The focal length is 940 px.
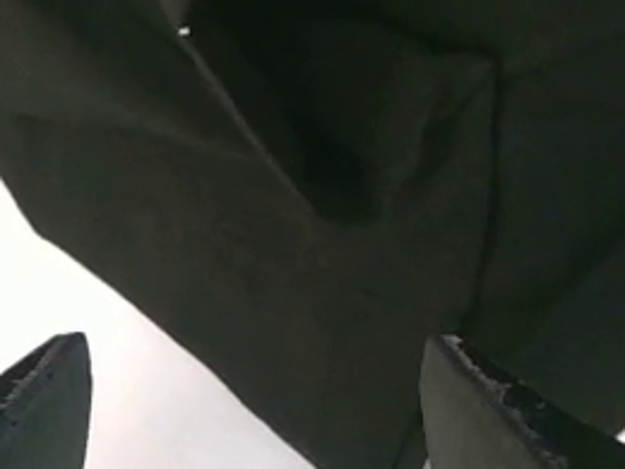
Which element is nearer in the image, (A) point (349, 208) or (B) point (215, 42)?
(B) point (215, 42)

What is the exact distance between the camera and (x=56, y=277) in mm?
348

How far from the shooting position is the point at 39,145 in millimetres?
331

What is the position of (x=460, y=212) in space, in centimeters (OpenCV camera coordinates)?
(4.2, -0.6, 27.5)

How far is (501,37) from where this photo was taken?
26.4 centimetres

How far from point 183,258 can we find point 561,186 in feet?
0.411

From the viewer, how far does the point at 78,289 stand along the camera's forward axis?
13.56 inches

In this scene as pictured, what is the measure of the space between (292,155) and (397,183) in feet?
0.113

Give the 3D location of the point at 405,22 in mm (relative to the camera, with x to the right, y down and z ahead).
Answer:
(26, -61, 274)

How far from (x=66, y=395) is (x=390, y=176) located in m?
0.170

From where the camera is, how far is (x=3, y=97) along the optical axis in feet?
0.952

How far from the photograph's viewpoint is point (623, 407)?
26.8 cm

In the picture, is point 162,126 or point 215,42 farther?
point 162,126

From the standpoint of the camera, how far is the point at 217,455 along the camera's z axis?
332mm

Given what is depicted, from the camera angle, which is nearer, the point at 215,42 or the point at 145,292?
the point at 215,42

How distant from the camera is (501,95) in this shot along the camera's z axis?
266 millimetres

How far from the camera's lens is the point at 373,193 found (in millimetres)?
285

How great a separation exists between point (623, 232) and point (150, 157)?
0.497ft

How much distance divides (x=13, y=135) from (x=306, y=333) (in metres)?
0.130

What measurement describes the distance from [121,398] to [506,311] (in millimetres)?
150

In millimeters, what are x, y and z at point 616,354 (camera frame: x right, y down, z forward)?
(84, 33, 263)
